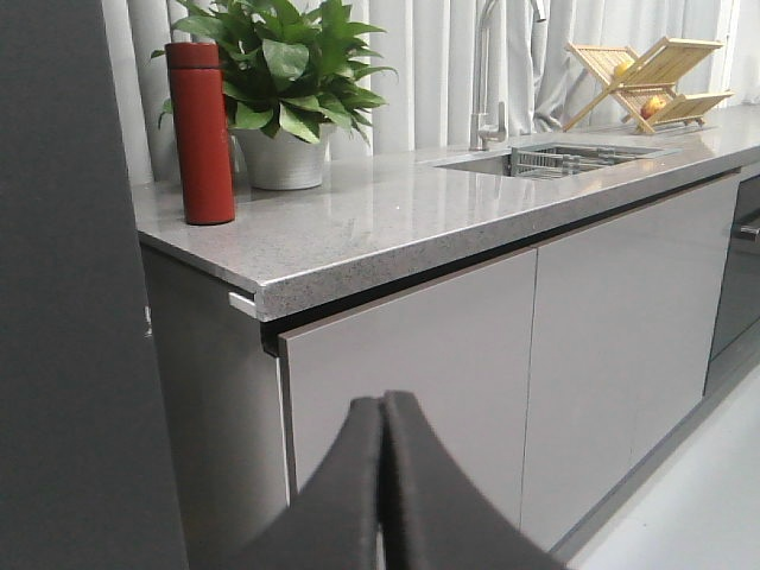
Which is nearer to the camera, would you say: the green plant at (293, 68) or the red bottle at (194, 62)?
the red bottle
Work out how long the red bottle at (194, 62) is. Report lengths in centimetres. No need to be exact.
approx. 23cm
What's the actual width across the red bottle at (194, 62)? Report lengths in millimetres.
approx. 62mm
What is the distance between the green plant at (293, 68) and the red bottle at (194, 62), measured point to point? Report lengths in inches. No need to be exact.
approx. 7in
